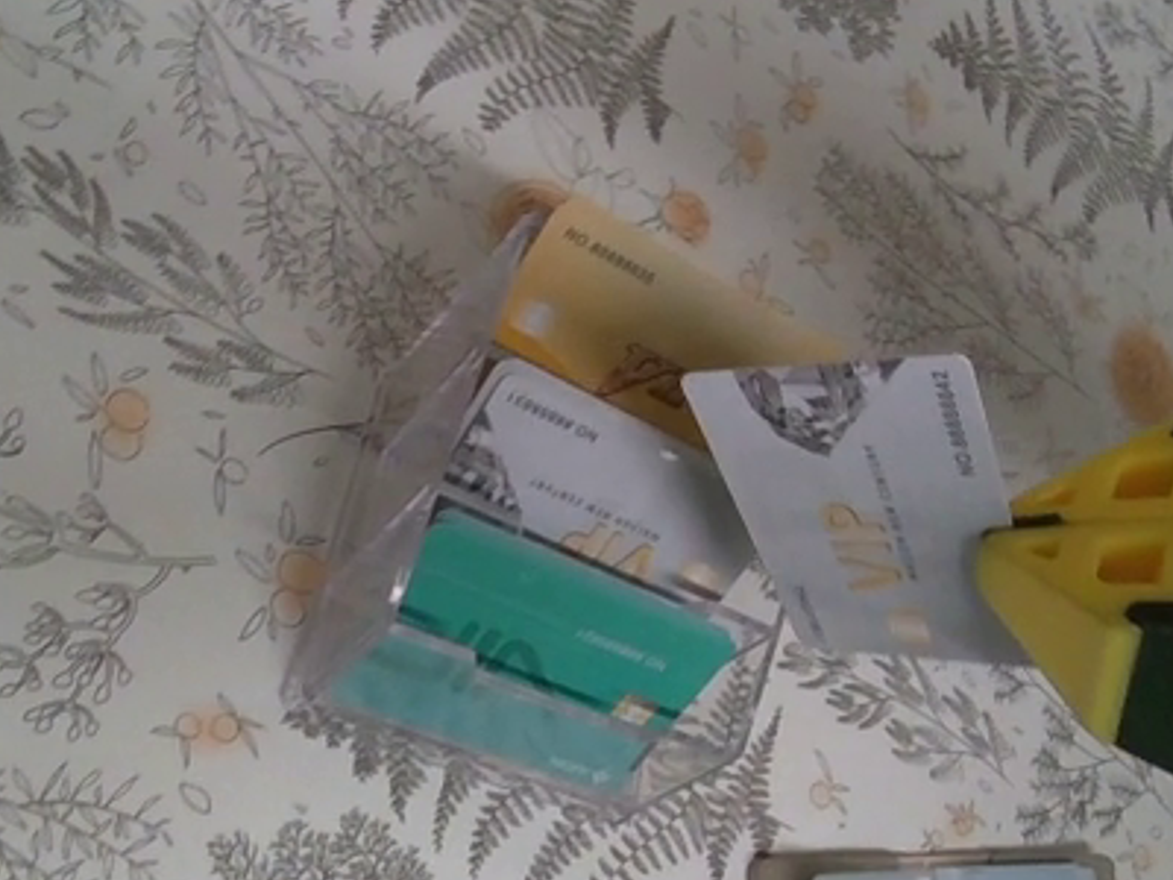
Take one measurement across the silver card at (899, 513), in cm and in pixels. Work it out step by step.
True size ≈ 5.1 cm
Opposite edges: (748, 529), (1007, 503)
Size in the image = √((1007 - 748)² + (529 - 503)²) = 260 px
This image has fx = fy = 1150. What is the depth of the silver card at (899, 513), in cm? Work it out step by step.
Distance = focal length · true size / size in the image = 1150 · 5.1 / 260 = 22.6 cm
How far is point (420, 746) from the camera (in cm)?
29.5
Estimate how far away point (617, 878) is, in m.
0.316
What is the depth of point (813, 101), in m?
0.405
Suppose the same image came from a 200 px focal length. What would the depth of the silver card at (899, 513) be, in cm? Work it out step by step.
Distance = focal length · true size / size in the image = 200 · 5.1 / 260 = 3.9 cm
